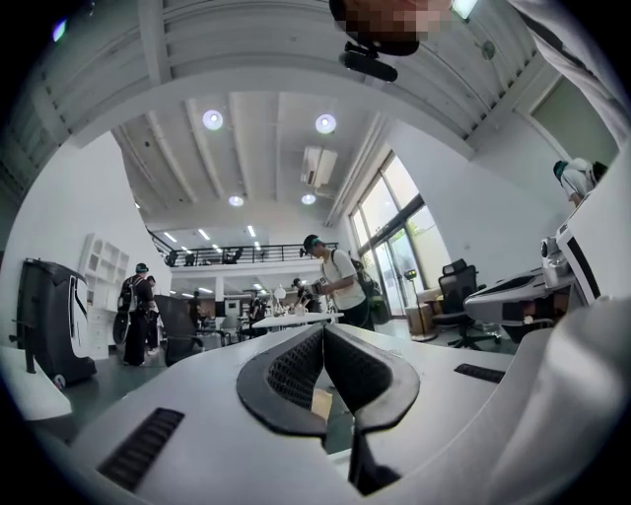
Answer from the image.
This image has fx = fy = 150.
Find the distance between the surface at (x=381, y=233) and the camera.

402.0 centimeters.

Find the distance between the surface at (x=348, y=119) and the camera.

335.5 centimeters.

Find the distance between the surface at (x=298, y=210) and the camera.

633.1 centimeters.

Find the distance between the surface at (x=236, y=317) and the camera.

291.6 centimeters.

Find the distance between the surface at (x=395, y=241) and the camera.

367.9 centimeters.

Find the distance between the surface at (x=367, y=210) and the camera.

489.4 centimeters.

